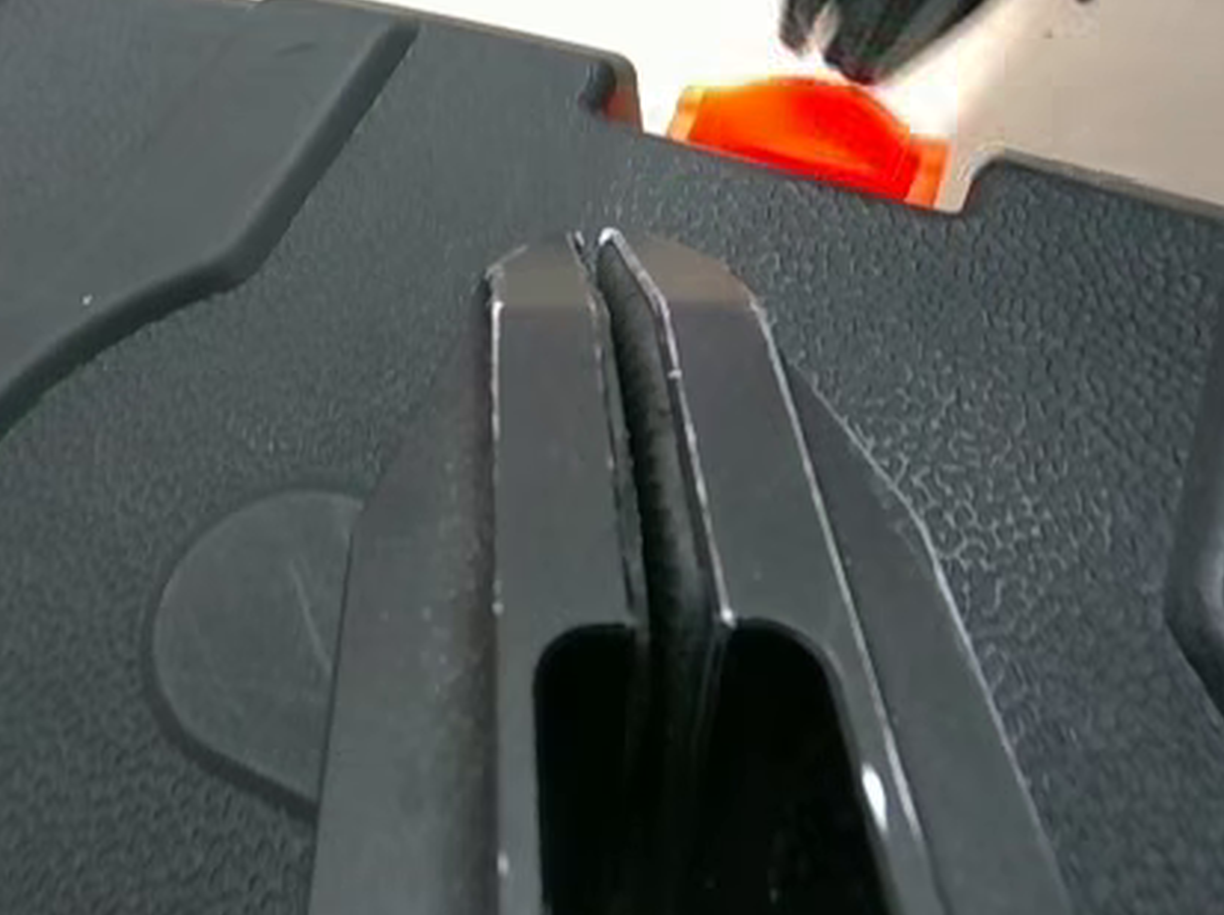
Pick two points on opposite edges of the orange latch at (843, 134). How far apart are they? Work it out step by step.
Actual size ≈ 3.1 cm
Opposite edges: (684, 90), (947, 163)
Size in pixels = √((947 − 684)² + (163 − 90)²) = 273 px
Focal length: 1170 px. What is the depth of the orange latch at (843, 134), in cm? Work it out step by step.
Depth = focal length × actual size / size in pixels = 1170 × 3.1 / 273 = 13.3 cm
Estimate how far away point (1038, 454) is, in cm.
10.3
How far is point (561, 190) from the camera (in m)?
0.128
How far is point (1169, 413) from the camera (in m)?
0.105
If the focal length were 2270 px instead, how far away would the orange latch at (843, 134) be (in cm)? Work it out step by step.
Depth = focal length × actual size / size in pixels = 2270 × 3.1 / 273 = 25.8 cm
